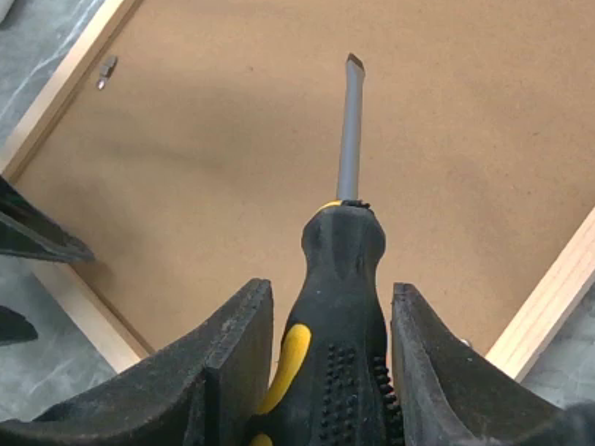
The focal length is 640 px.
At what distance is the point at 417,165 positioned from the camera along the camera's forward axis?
297 millimetres

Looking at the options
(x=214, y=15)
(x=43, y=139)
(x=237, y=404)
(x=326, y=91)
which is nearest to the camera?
(x=237, y=404)

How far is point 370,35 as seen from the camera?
0.33 meters

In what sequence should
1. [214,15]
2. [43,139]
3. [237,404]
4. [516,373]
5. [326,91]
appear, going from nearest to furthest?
[237,404] < [516,373] < [326,91] < [214,15] < [43,139]

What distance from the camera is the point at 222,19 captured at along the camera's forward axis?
1.232 feet

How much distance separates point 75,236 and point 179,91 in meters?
0.10

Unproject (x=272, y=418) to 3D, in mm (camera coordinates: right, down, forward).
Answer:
(-4, 34, 111)

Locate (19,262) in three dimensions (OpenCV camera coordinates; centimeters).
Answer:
(-17.4, 2.5, 41.7)

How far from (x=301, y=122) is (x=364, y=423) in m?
0.24

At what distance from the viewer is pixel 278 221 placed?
0.33 meters

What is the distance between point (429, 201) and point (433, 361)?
205 mm

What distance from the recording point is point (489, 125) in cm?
28.6

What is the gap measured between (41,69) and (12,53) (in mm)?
38

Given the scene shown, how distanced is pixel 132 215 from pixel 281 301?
0.368 feet

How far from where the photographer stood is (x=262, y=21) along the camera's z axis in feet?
1.19

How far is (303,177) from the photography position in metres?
0.33

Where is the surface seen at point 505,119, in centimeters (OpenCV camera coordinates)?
(9.6, -4.8, 28.3)

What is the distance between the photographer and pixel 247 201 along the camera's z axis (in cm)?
33.7

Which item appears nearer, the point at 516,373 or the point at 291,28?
the point at 516,373

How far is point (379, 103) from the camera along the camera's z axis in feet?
1.03

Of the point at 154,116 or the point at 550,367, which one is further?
the point at 154,116

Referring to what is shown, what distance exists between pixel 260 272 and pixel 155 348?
71 millimetres

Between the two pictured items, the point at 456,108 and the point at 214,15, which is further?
the point at 214,15
